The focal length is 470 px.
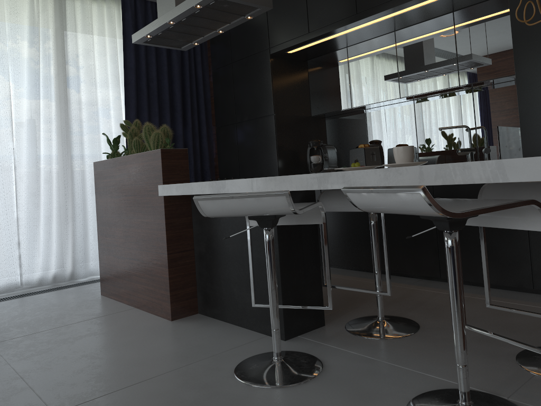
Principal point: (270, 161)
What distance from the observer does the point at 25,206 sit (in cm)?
378

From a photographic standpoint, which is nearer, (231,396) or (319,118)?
(231,396)

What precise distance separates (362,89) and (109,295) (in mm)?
2593

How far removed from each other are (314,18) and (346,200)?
2.11m

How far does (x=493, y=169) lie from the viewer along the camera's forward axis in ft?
3.99

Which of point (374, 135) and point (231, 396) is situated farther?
point (374, 135)

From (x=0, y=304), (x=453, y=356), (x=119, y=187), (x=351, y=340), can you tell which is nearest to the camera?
(x=453, y=356)

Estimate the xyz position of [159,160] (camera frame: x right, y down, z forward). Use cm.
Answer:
(-63, -1, 265)

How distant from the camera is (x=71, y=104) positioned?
408 cm

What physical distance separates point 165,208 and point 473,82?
228 cm

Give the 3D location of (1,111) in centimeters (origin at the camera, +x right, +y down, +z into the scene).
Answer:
(-214, -40, 370)

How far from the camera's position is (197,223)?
8.83ft

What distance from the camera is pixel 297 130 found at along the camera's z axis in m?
4.36

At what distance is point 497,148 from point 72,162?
3424 millimetres

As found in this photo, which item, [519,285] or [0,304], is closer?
[519,285]

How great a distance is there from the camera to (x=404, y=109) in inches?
155

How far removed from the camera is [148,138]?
9.15 feet

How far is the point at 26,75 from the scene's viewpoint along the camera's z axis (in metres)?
3.87

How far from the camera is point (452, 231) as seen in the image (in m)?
1.40

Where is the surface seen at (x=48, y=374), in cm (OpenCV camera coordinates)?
(-93, 89, 196)

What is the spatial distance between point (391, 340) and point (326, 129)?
2.77 meters

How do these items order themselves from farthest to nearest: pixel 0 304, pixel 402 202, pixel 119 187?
pixel 0 304
pixel 119 187
pixel 402 202

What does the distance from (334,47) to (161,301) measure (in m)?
2.62
